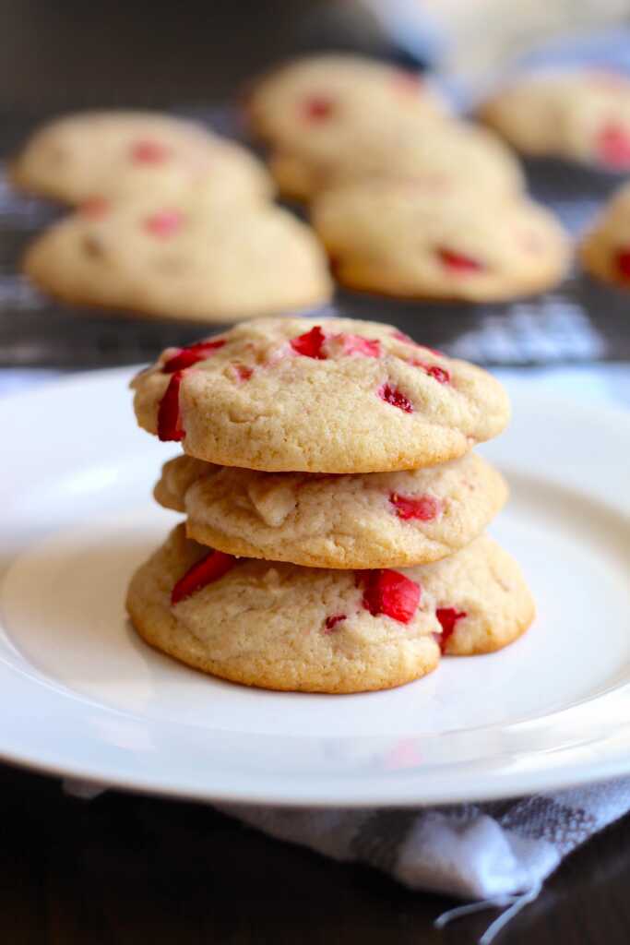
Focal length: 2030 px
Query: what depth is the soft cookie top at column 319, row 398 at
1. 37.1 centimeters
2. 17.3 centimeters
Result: 1
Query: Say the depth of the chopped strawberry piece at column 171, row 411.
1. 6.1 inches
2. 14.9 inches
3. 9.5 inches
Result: 2
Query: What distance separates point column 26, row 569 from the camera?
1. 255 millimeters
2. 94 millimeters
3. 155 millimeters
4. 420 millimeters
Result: 4
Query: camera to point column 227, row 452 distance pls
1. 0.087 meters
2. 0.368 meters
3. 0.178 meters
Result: 2
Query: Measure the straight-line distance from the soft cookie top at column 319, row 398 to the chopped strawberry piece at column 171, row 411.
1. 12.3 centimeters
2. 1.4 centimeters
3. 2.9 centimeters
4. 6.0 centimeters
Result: 3
